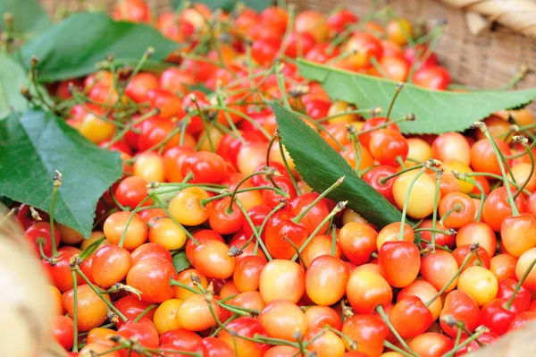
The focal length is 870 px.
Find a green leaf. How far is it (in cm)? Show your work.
Location: (92, 46)
Endpoints: (22, 54), (176, 43)
Size in the image = √((176 − 22)² + (54 − 43)²) = 154 px
Actual size ≈ 8.9 cm
Depth = focal length × actual size ÷ size in the image = 870 × 8.9 ÷ 154 = 50.3 cm
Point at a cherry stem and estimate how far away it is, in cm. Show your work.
Location: (500, 165)
Endpoints: (481, 122), (518, 215)
Size in the image = √((518 − 481)² + (215 − 122)²) = 100 px
Actual size ≈ 4.0 cm
Depth = focal length × actual size ÷ size in the image = 870 × 4.0 ÷ 100 = 34.8 cm
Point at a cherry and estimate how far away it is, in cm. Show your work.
Location: (326, 280)
Endpoints: (320, 305), (332, 257)
Size in the image = √((332 − 320)² + (305 − 257)²) = 49 px
Actual size ≈ 1.8 cm
Depth = focal length × actual size ÷ size in the image = 870 × 1.8 ÷ 49 = 32.0 cm
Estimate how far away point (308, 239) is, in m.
0.330
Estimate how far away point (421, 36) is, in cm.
53.1
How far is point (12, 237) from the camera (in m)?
0.256
